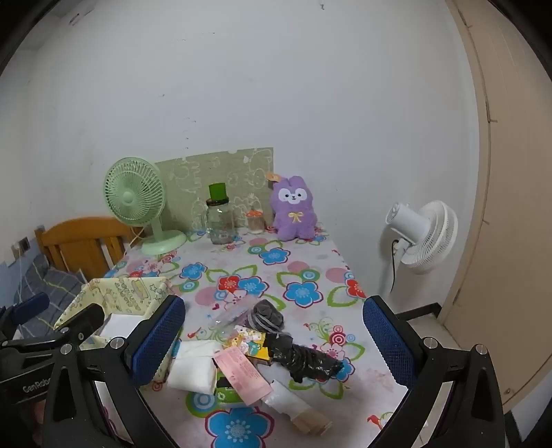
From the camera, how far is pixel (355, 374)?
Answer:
It's about 23.5 centimeters away.
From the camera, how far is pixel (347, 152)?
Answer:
It's about 69.0 centimeters away.
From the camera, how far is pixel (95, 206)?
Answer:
It's about 69.9 centimeters away.
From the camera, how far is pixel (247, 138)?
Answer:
It's about 66.1 centimeters away.
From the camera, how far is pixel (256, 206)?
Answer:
It's about 76.0 centimeters away.
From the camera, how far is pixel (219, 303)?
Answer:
It's about 40.3 centimeters away.
